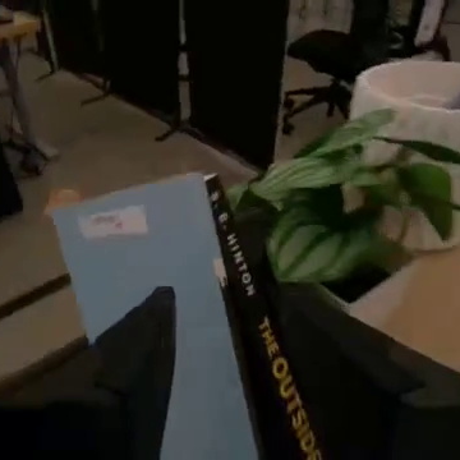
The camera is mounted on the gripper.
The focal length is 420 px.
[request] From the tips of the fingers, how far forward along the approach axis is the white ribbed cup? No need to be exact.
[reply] ~276 millimeters
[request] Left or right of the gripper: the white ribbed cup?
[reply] Right
